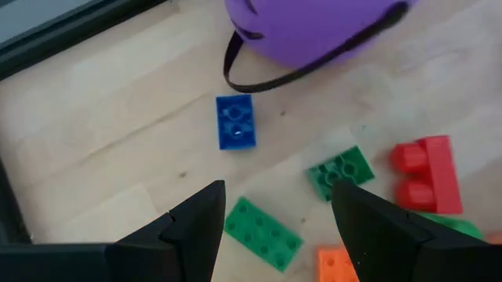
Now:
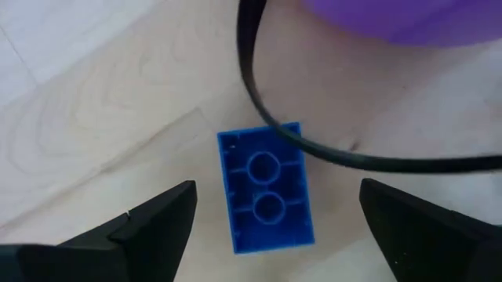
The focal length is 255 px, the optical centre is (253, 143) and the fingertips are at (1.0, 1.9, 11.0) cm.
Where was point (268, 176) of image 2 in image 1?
[236, 116]
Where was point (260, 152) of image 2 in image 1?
[234, 105]
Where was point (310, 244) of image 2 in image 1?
[253, 143]
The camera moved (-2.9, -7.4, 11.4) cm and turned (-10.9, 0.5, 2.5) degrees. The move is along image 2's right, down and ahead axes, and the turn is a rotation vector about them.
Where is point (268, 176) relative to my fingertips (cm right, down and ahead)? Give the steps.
Match in image 1: (236, 116)
Lens distortion: small
Corrected for the turn = (236, 116) rotated by (10.9, -0.5, -2.5) degrees = (231, 66)
Disparity in y = 66 − 176 = -110 px
Pixels from centre = 66 − 143 = -77 px
Depth = (focal length × move down − pixels from centre × move ahead) ÷ disparity = (255 × (-7.4) − (-77) × 11.4) ÷ (-110) = (-1887 − (-877.8)) ÷ (-110) = -1009.2 ÷ (-110) = 9.2 cm
Right of the camera = (x − centre x) × depth ÷ focal length = (268 − 253) × 9.2 ÷ 255 = 0.5 cm
Down from the camera = (y − centre y) × depth ÷ focal length = (176 − 143) × 9.2 ÷ 255 = 1.2 cm
Offset = (right, down, depth) − fingertips = (0.5, 1.2, 9.2) − (1.0, 1.9, 11.0) = (-0.5, -0.7, -1.8) cm
If I closed now, would that point be between the fingertips? maybe
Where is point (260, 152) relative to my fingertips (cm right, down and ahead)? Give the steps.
Match in image 1: (234, 105)
Lens distortion: small
Corrected for the turn = (234, 105) rotated by (10.9, -0.5, -2.5) degrees = (228, 54)
Disparity in y = 54 − 152 = -98 px
Pixels from centre = 54 − 143 = -89 px
Depth = (focal length × move down − pixels from centre × move ahead) ÷ disparity = (255 × (-7.4) − (-89) × 11.4) ÷ (-98) = (-1887 − (-1014.6)) ÷ (-98) = -872.4 ÷ (-98) = 8.9 cm
Right of the camera = (x − centre x) × depth ÷ focal length = (260 − 253) × 8.9 ÷ 255 = 0.2 cm
Down from the camera = (y − centre y) × depth ÷ focal length = (152 − 143) × 8.9 ÷ 255 = 0.3 cm
Offset = (right, down, depth) − fingertips = (0.2, 0.3, 8.9) − (1.0, 1.9, 11.0) = (-0.8, -1.6, -2.1) cm
If I closed now, would that point be between the fingertips? no
